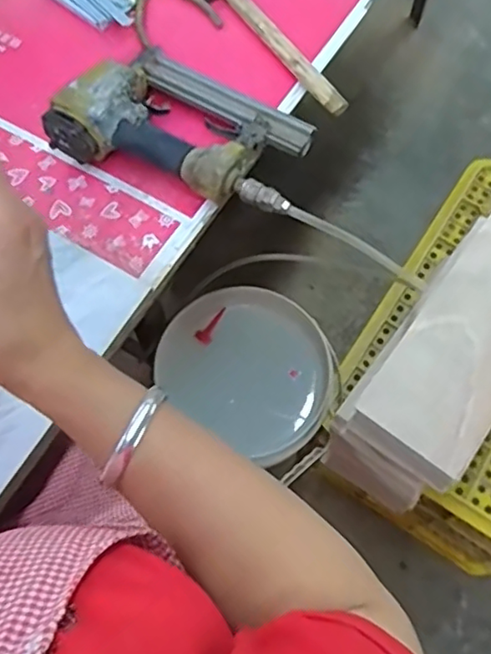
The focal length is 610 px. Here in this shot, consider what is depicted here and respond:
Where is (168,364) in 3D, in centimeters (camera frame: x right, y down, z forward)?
(-12.0, 5.7, 94.7)

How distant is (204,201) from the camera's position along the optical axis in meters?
0.618

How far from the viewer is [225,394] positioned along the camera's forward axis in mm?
1017

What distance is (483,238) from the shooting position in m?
0.742

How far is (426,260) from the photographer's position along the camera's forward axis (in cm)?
101.8

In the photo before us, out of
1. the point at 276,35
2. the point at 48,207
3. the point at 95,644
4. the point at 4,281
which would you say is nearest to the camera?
the point at 95,644

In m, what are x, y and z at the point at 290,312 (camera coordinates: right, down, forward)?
(0.072, -0.024, 0.977)

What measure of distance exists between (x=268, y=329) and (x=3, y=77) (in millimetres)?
516

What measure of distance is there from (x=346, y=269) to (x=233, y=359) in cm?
42.2

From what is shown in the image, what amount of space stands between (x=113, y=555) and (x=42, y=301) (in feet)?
0.411

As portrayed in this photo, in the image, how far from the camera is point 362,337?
3.177 ft

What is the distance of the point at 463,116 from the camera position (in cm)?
151.9

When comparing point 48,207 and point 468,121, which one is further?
point 468,121

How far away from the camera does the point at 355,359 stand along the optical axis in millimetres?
955

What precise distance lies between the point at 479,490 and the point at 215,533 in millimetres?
681

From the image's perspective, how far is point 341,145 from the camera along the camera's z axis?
1632mm

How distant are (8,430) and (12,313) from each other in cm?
27.1

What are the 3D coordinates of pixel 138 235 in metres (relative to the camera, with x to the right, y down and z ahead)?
(-0.108, -0.092, 0.613)

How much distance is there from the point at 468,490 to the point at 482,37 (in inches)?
52.26

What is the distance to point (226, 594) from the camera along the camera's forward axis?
30.5 cm

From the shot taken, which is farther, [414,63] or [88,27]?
[414,63]

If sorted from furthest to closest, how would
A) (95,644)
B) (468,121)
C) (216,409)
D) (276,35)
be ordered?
(468,121)
(216,409)
(276,35)
(95,644)
